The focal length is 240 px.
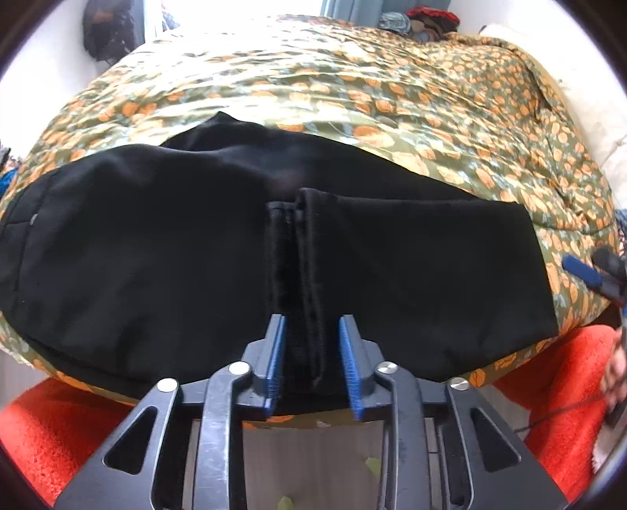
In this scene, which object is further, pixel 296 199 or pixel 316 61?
pixel 316 61

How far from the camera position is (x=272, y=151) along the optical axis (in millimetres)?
199

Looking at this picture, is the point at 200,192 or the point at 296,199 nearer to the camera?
the point at 200,192

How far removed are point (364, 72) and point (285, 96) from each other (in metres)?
0.262

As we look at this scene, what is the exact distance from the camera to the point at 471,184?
0.261 meters

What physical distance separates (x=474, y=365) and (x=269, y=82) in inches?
18.40

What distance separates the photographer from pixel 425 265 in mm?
172

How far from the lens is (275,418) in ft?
0.416

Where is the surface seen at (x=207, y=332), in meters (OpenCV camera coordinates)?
(-0.061, 0.043, 0.129)

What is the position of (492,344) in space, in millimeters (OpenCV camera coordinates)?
(156, 73, 155)

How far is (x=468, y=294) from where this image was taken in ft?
0.565

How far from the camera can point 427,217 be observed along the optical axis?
18.8cm

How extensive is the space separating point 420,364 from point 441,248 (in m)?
0.098

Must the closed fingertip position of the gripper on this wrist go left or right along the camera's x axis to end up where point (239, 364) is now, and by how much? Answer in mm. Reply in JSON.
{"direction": "left", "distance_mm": 25}

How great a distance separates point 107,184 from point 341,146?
0.210 metres

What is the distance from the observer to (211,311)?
136 millimetres

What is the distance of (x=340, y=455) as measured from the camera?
47.3 centimetres

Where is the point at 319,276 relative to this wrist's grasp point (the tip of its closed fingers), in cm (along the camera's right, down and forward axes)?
(0.6, -2.5, 1.4)

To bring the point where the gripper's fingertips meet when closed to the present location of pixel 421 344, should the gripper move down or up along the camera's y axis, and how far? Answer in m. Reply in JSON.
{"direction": "down", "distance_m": 0.023}

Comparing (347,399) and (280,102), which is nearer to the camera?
(347,399)

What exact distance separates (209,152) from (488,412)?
0.750ft

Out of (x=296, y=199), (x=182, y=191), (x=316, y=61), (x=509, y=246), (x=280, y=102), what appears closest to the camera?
(x=182, y=191)

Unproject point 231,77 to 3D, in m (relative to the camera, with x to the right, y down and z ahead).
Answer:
(-0.141, -0.324, 0.324)

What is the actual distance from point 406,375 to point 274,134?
0.219 metres

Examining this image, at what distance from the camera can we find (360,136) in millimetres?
269

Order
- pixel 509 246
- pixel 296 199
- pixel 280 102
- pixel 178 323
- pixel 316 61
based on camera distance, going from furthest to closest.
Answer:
pixel 316 61 → pixel 280 102 → pixel 509 246 → pixel 296 199 → pixel 178 323

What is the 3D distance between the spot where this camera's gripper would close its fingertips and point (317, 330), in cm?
0.7
